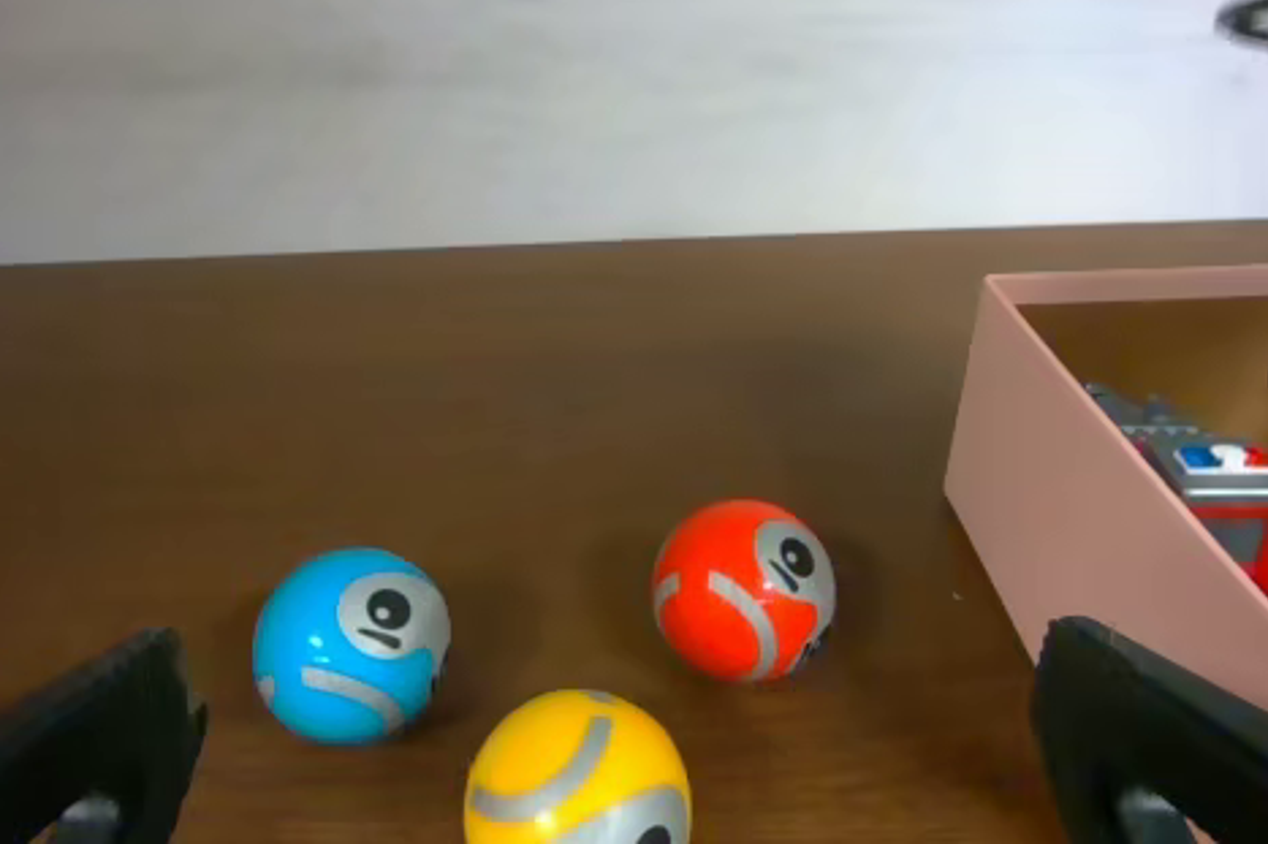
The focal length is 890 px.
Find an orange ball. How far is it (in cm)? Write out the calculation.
Location: (745, 590)
Endpoints: (681, 527), (808, 654)
Size in the image = √((808 - 681)² + (654 - 527)²) = 180 px
Physical size ≈ 5.5 cm
Depth = focal length × physical size / size in the image = 890 × 5.5 / 180 = 27.2 cm
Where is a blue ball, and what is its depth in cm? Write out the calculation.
Location: (354, 630)
Endpoints: (351, 549), (351, 744)
Size in the image = 744 - 549 = 195 px
Physical size ≈ 5.6 cm
Depth = focal length × physical size / size in the image = 890 × 5.6 / 195 = 25.6 cm
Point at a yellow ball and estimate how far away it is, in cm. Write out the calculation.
Location: (576, 780)
Endpoints: (471, 768), (682, 768)
Size in the image = 682 - 471 = 211 px
Physical size ≈ 5.3 cm
Depth = focal length × physical size / size in the image = 890 × 5.3 / 211 = 22.4 cm
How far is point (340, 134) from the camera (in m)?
0.584
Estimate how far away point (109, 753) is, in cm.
7.9
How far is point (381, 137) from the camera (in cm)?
58.5
